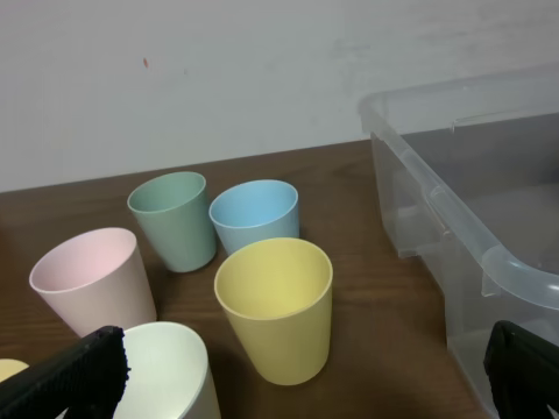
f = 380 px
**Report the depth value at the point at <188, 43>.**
52.2 centimeters.

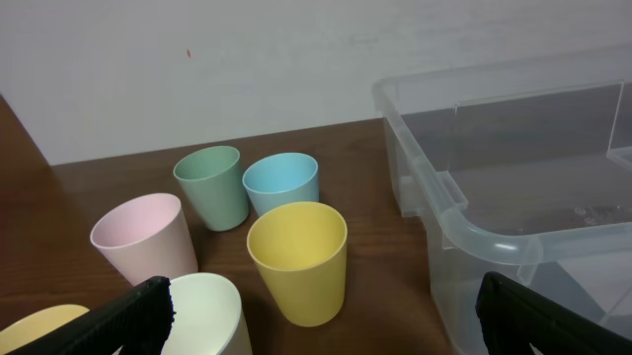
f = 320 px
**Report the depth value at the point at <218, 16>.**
49.8 centimeters.

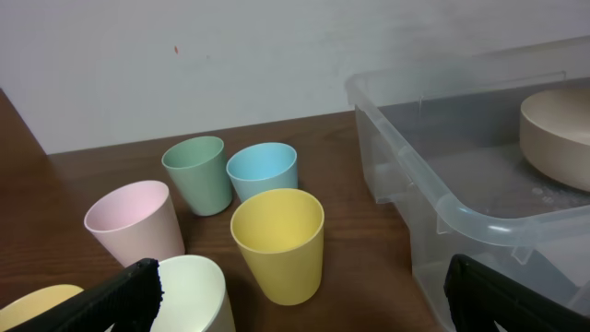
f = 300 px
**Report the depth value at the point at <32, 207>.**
46.3 centimeters.

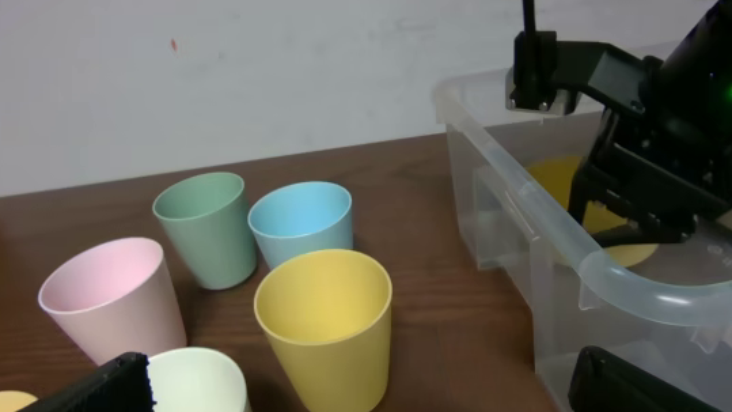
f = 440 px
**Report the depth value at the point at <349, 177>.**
53.4 centimeters.

